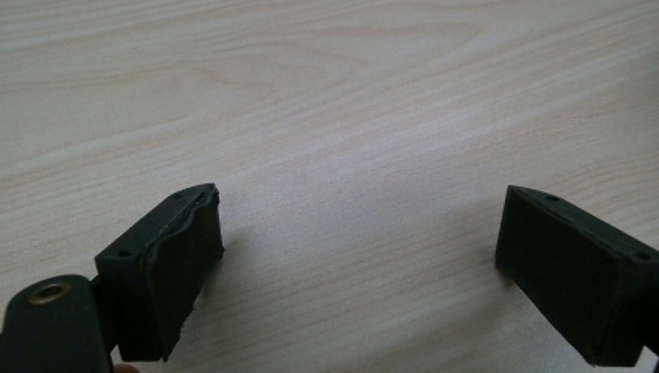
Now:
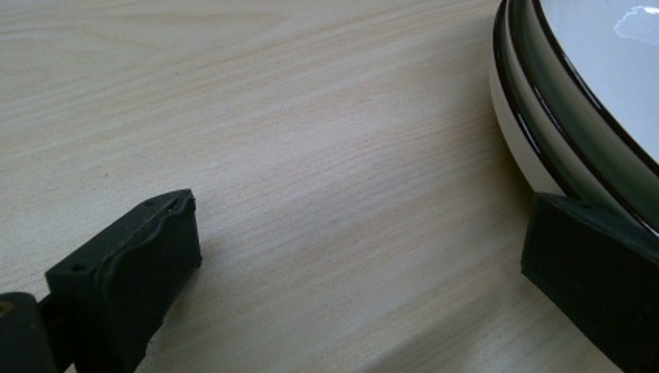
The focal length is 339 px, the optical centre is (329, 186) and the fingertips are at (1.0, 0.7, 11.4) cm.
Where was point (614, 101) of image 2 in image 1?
out of view
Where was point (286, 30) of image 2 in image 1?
[486, 42]
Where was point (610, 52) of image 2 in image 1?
out of view
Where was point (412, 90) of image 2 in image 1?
[641, 112]
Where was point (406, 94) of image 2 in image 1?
[634, 116]
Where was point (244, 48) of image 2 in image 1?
[447, 62]
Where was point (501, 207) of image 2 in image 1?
out of view
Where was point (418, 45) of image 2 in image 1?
[640, 58]
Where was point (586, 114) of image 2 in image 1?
out of view
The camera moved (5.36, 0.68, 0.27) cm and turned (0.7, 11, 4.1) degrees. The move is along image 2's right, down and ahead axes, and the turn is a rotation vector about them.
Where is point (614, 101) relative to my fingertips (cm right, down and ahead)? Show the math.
In image 1: out of view, so can't triangulate
Depth ≈ 13.2 cm
Right of the camera = (x − centre x) × depth / focal length = (614 − 329) × 13.2 / 339 = 11.1 cm
Down from the camera = (y − centre y) × depth / focal length = (101 − 186) × 13.2 / 339 = -3.3 cm
Offset = (right, down, depth) − fingertips = (11.1, -3.3, 13.2) − (1.0, 0.7, 11.4) = (10.1, -4.0, 1.8) cm
Is that point where the fingertips would close? no
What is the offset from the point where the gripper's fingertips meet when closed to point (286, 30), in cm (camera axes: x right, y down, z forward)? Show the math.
In image 1: (486, 42)
Lens distortion: small
With the camera's turn undone = (486, 42) rotated by (-0.7, -11, -4.1) degrees = (403, 48)
Disparity in x = 403 − 286 = 117 px
Pixels from centre = 403 − 329 = 74 px
Depth = (focal length × move right − pixels from centre × move ahead) / disparity = (339 × 5.36 − 74 × 0.27) / 117 = (1817.04 − 19.98) / 117 = 1797.06 / 117 = 15.4 cm
Right of the camera = (x − centre x) × depth / focal length = (286 − 329) × 15.4 / 339 = -2.0 cm
Down from the camera = (y − centre y) × depth / focal length = (30 − 186) × 15.4 / 339 = -7.1 cm
Offset = (right, down, depth) − fingertips = (-2.0, -7.1, 15.4) − (1.0, 0.7, 11.4) = (-3.0, -7.8, 4.0) cm
Is that point where the fingertips would close? no
